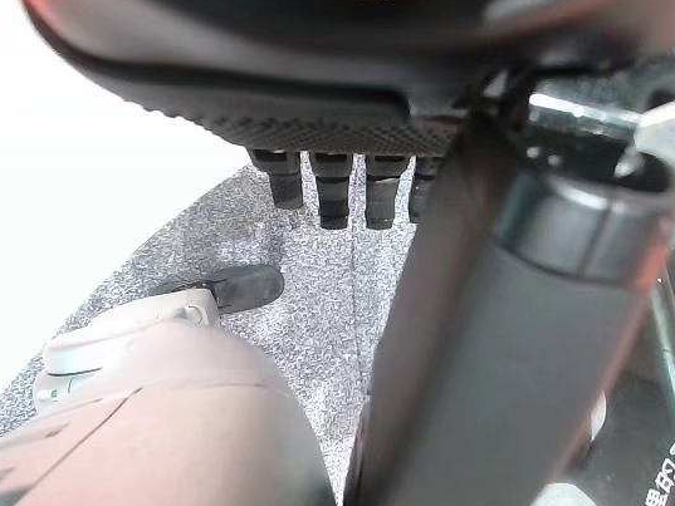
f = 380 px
Of point [412, 398] and point [259, 227], which has the smaller depth? point [412, 398]
Which of point [235, 319] and point [404, 334] is at the front, depth-wise? point [404, 334]
Tell me the distance from the camera to point [54, 263]. Use centimetres. about 54.1 centimetres
What's the distance from my viewpoint to point [4, 489]? Use centimetres. about 15.7 centimetres
